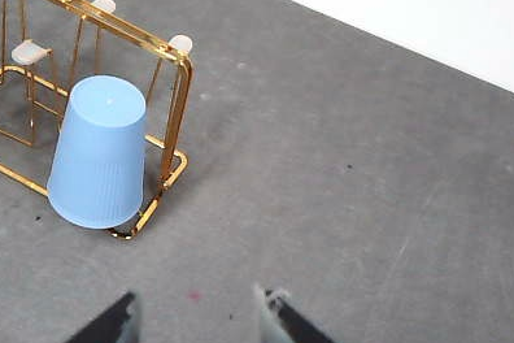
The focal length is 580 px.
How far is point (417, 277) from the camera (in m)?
0.583
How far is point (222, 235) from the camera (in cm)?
56.1
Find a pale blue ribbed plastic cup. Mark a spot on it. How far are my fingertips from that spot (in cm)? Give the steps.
Where the fingertips would meet: at (208, 305), depth ≈ 13.4 cm
Pale blue ribbed plastic cup: at (96, 181), depth ≈ 45.2 cm
Ahead = object depth - fingertip depth = 45.2 - 13.4 = 31.8 cm
Right of the fingertips ≈ -8.7 cm
Down from the fingertips ≈ -3.5 cm
Distance = √(ahead² + right² + down²) = √(31.8² + (-8.7)² + (-3.5)²) = 33.2 cm
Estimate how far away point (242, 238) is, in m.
0.564
